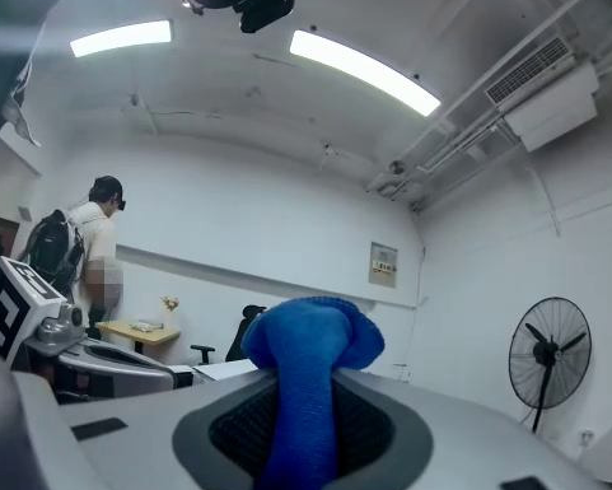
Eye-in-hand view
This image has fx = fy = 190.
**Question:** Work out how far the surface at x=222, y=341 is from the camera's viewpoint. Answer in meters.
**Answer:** 1.75 meters

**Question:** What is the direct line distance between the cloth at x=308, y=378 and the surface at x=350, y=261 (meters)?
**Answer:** 2.31 meters

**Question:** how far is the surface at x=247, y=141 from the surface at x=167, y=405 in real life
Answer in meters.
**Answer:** 2.78 meters

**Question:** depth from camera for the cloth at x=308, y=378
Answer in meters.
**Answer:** 0.08 meters

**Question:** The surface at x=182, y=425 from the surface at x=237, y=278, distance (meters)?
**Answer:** 2.09 meters

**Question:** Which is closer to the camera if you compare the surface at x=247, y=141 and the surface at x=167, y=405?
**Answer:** The surface at x=167, y=405

